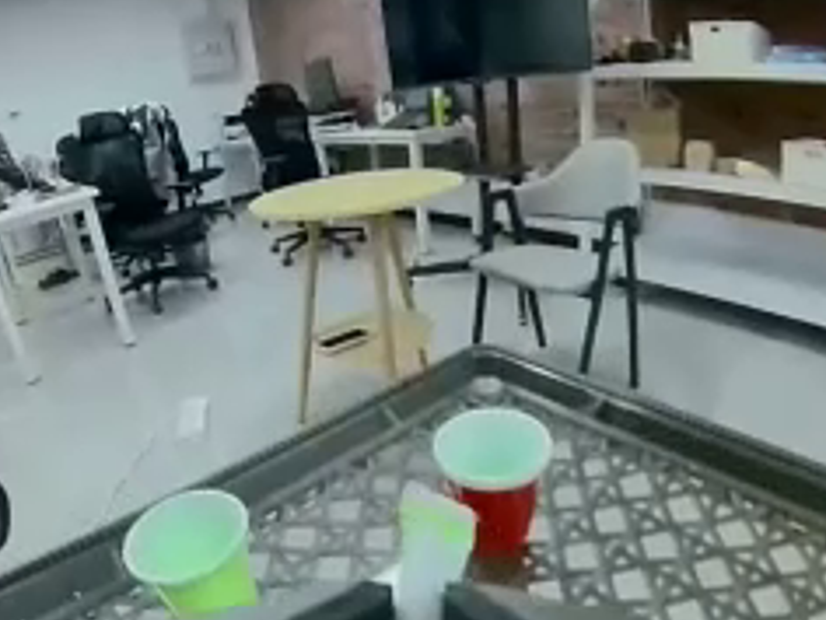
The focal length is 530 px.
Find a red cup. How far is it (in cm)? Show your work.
Location: (491, 453)
Edges: (493, 411), (493, 558)
Apparent span = 558 - 411 = 147 px
True span ≈ 10.0 cm
Depth = focal length · true span / apparent span = 530 · 10.0 / 147 = 36.1 cm
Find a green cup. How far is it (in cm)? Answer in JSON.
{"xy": [187, 548], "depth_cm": 31.1}
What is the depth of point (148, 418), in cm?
184.0
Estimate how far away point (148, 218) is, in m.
3.06
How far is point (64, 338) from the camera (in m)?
2.68
